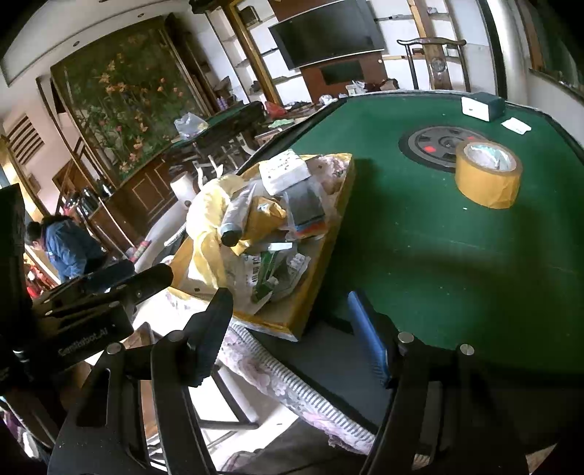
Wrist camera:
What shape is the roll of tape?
It is a short, hollow cylinder.
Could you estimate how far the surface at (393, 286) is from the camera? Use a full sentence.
From where the picture was taken, the surface at (393, 286) is about 22.5 centimeters away.
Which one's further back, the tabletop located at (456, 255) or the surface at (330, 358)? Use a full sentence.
As for the tabletop located at (456, 255) and the surface at (330, 358), the farther away is the tabletop located at (456, 255).
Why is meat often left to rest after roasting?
Resting helps the meat keep its juices when it is cut.
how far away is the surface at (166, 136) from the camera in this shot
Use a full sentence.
Measured from the camera, the surface at (166, 136) is 309.2 centimeters away.
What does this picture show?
A black gripper reaches toward a green-topped table in a cluttered room, with a bin full of packaged items beside the table and a roll of tape on top of it.
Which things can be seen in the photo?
There is a green tabletop, a roll of tape, a small dark box, a bin of packaged items, a wooden chair, a wall-mounted screen and a black gripper.
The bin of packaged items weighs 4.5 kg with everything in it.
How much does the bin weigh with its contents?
It weighs 4.5 kg.
